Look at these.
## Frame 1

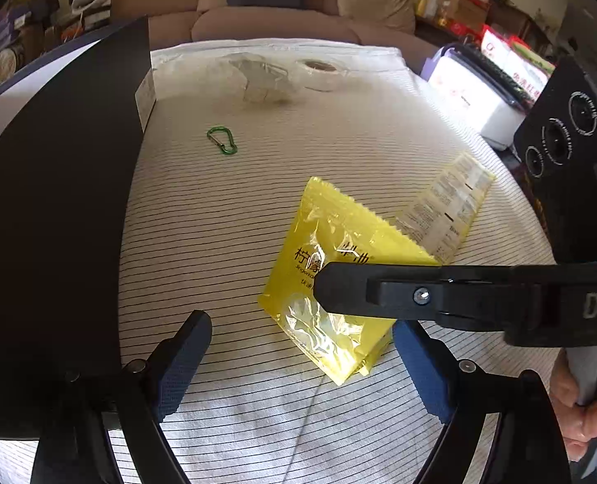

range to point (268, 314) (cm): 13
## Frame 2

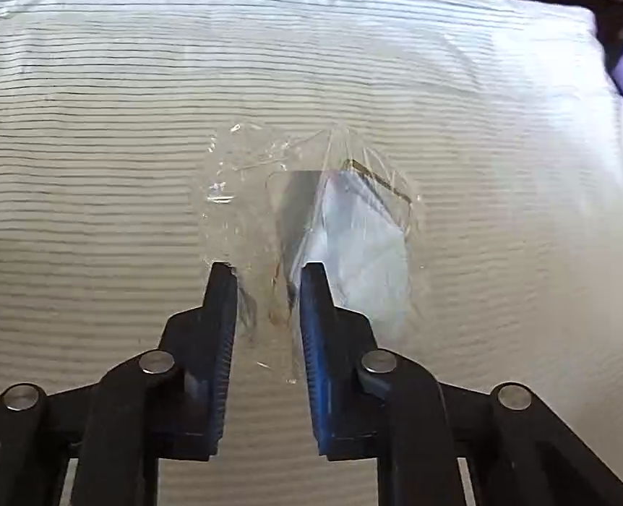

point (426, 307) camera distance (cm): 19
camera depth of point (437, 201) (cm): 22
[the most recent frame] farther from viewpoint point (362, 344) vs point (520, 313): point (520, 313)
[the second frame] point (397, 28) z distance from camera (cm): 27
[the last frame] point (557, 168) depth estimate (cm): 26
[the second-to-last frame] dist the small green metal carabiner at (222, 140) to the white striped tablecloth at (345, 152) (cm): 12
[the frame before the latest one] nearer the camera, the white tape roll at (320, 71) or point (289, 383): point (289, 383)
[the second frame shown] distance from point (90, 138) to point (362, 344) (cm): 16
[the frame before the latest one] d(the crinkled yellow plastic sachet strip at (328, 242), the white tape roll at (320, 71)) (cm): 30
